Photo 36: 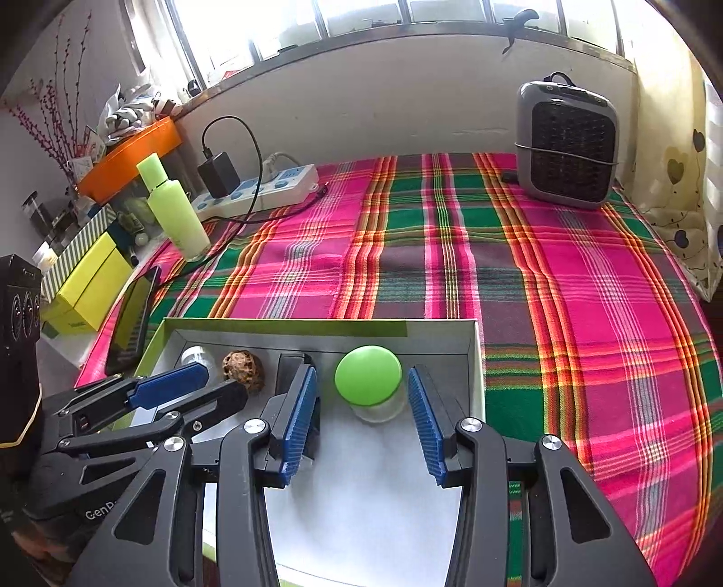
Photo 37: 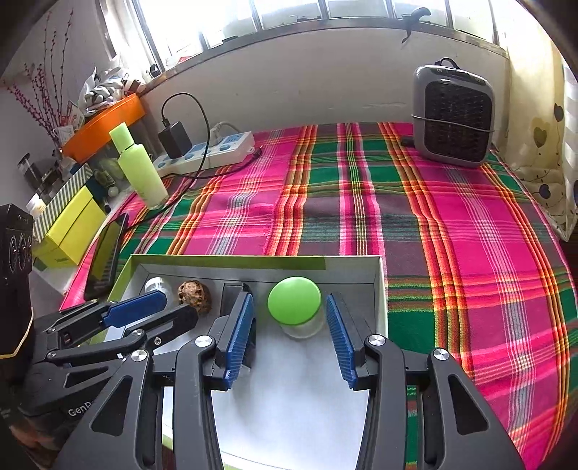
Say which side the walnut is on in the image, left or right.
left
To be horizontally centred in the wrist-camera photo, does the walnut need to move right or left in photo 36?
right
